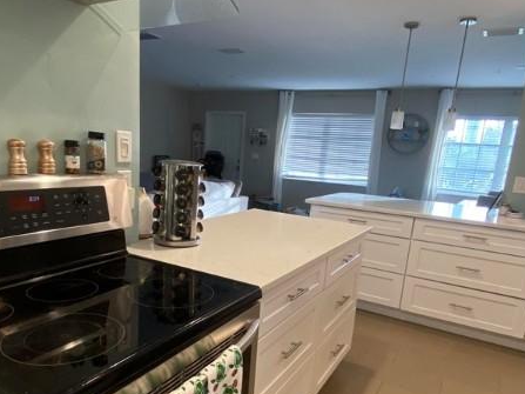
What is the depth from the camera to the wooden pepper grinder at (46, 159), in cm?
120.7
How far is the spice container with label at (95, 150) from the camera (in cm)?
135.7
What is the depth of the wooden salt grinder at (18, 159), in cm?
113.6
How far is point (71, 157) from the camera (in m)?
1.27
